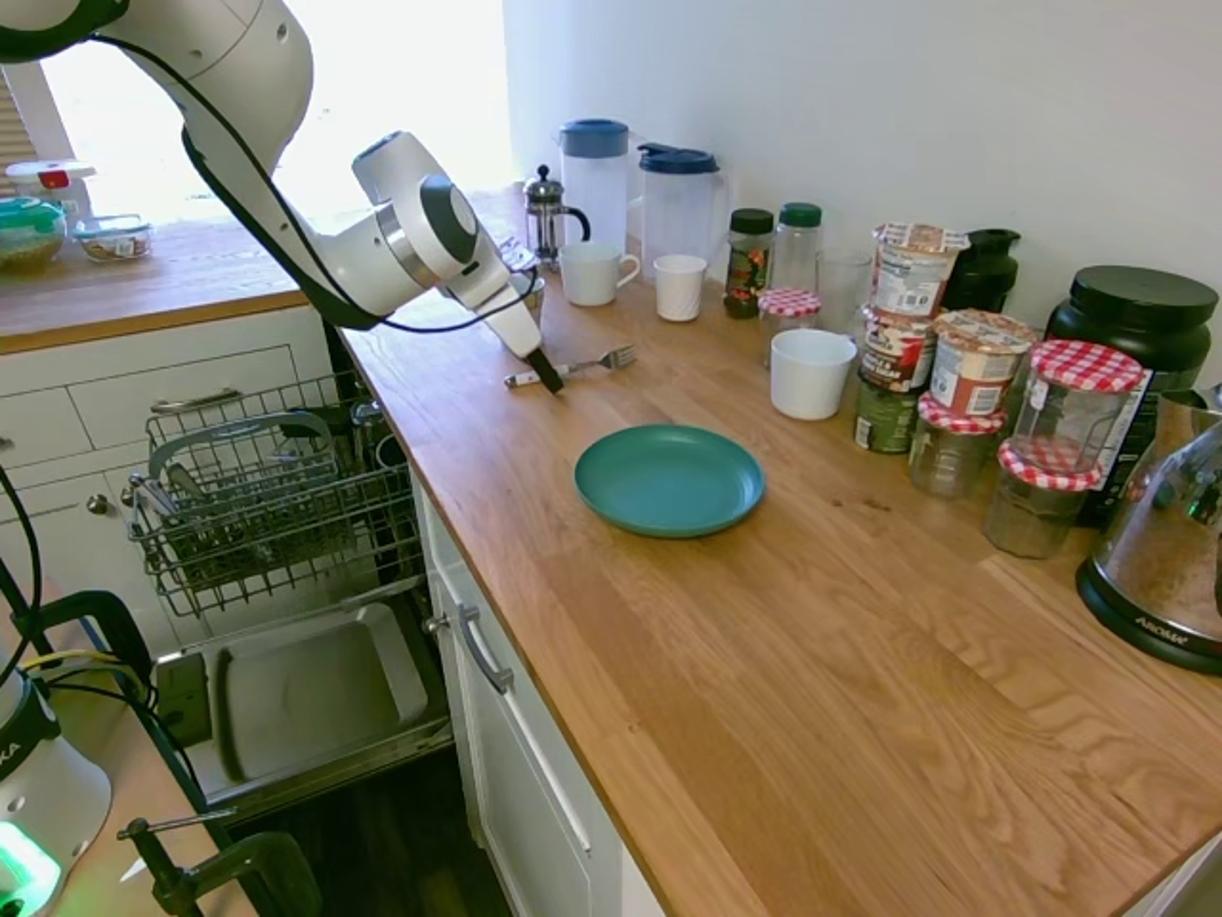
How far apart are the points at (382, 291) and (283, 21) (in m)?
0.248
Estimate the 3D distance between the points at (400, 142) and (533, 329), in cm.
23.1
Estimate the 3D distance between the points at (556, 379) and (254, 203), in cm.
40.6
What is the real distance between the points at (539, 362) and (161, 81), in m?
0.473
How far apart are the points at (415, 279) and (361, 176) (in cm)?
12.9
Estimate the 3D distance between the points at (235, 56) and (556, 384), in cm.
50.9
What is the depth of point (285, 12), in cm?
53.4
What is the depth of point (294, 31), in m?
0.541
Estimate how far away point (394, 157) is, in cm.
73.4
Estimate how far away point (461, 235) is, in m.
0.722
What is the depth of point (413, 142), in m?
0.754
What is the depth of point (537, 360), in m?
0.905
